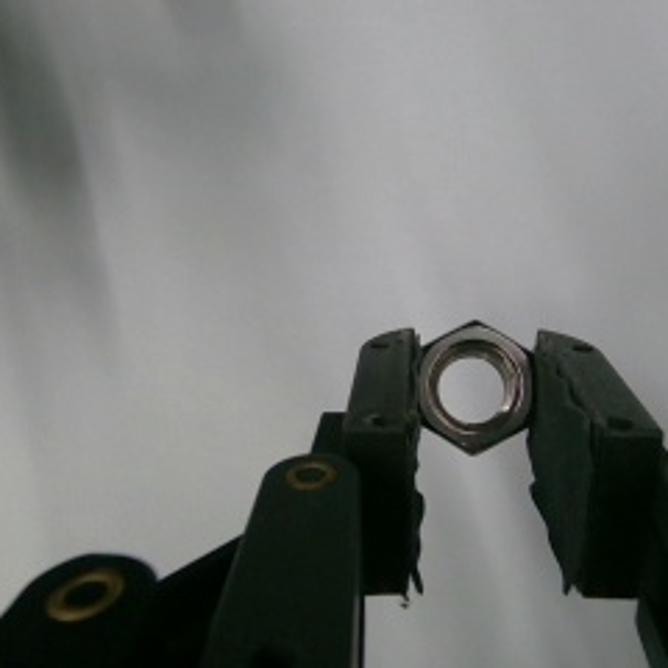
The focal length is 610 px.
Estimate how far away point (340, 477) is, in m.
0.070
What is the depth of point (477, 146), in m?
0.186
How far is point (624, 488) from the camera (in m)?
0.073
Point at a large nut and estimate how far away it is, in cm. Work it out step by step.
Location: (474, 340)
Edge pixels: (474, 324), (474, 452)
Apparent size = 452 − 324 = 128 px
True size ≈ 2.3 cm
Depth = focal length × true size ÷ apparent size = 610 × 2.3 ÷ 128 = 11.0 cm
